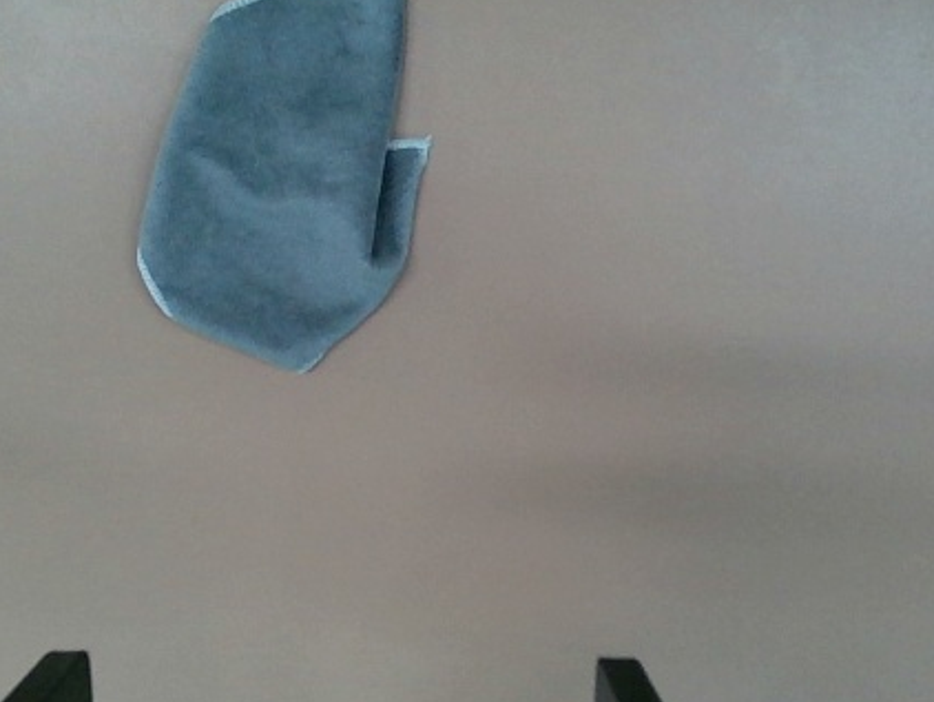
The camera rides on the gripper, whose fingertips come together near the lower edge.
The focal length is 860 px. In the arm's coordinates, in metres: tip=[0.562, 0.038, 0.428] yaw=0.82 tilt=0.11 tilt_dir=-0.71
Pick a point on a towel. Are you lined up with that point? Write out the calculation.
Towel: pixel (279, 160)
Spot straight below the gripper: (383, 307)
Error right in the image ≈ -0.065 m
Error up in the image ≈ 0.098 m
Image right, in the arm's axes = (cos(yaw), sin(yaw)) = (cos(0.82), sin(0.82)) = (0.682, 0.731)
Image up, in the arm's axes = (-sin(yaw), cos(yaw)) = (-0.731, 0.682)
Move = error right × image right + error up × image up = -0.065 × (0.682, 0.731) + 0.098 × (-0.731, 0.682) = (-0.116, 0.019) m
Target = tip + move = (0.562, 0.038) + (-0.116, 0.019) = (0.446, 0.057) m
Length of the move = √((-0.116)² + 0.019²) = 0.118 m
Lined up (within 0.02 m)? 0.118 ≥ 0.02, so no
